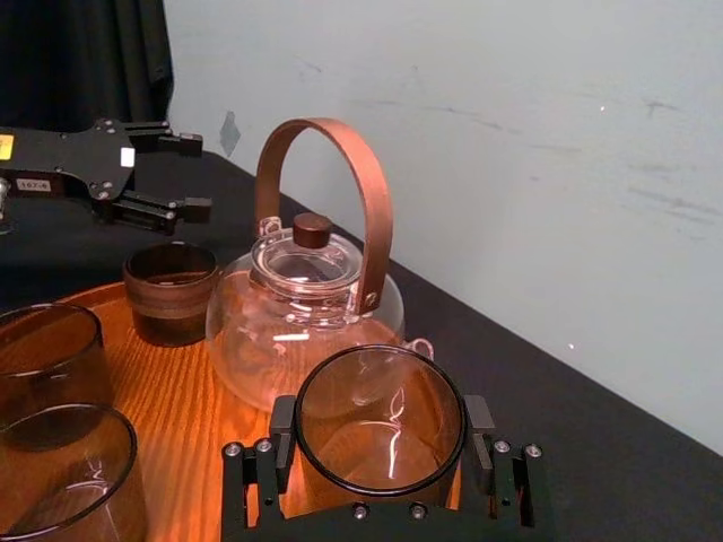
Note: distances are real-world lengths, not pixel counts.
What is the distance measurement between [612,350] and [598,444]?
91 millimetres

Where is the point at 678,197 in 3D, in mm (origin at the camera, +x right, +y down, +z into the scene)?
(227, -58, 317)

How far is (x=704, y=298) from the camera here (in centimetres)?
32.2

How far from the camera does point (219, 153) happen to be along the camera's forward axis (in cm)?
82.1

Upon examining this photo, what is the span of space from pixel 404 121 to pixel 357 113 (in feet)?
0.251

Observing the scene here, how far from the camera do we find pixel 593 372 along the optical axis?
39.6 centimetres

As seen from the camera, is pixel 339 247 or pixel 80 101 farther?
pixel 80 101

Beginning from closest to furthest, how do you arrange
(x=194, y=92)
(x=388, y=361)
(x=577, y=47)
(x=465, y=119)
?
(x=388, y=361), (x=577, y=47), (x=465, y=119), (x=194, y=92)

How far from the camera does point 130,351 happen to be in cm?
33.9

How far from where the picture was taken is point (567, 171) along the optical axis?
1.213ft

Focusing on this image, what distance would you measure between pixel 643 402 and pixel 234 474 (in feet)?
1.179

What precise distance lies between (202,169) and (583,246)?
1.983 feet

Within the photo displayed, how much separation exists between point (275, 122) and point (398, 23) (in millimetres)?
270

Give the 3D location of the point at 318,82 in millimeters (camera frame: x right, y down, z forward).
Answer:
(-59, -251, 570)

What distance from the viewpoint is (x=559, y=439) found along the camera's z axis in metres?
0.323

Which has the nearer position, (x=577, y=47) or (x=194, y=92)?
(x=577, y=47)

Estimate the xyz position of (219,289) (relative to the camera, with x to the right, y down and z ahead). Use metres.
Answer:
(-0.100, 0.008, 0.308)

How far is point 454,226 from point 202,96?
59.4cm

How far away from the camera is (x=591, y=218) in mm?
365

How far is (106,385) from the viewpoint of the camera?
0.922 ft

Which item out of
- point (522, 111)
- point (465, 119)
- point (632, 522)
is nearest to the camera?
point (632, 522)

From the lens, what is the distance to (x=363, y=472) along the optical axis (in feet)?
0.625

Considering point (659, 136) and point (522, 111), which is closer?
point (659, 136)
